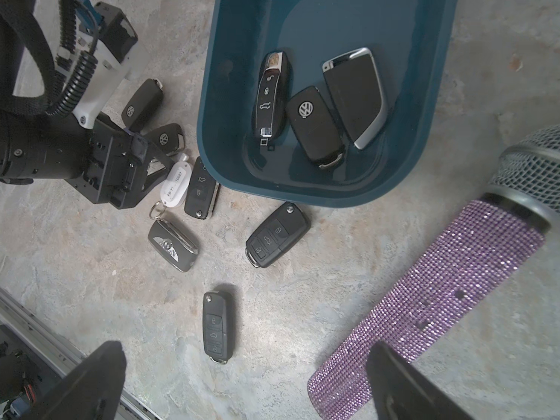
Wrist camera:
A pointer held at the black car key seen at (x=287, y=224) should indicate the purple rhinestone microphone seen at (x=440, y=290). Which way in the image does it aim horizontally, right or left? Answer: Right.
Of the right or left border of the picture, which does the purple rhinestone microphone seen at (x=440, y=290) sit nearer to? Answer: Right.
